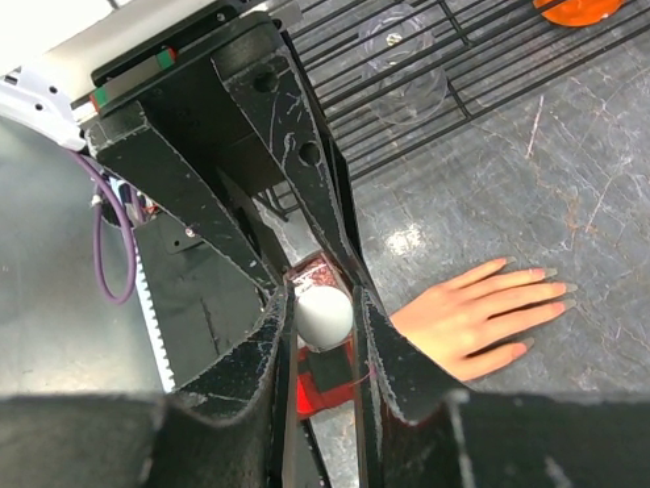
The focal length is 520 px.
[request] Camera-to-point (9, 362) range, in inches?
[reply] 23.0 inches
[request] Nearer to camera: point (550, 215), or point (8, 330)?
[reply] point (550, 215)
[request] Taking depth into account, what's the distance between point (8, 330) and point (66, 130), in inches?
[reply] 11.7 inches
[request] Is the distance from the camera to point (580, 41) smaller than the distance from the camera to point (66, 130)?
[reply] nope
